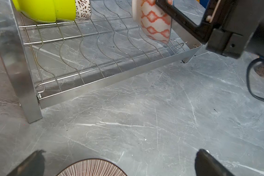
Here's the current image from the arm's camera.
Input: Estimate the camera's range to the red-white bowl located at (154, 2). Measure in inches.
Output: 8.3 in
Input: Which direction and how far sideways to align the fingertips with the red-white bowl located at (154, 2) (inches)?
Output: 1.8 in to the right
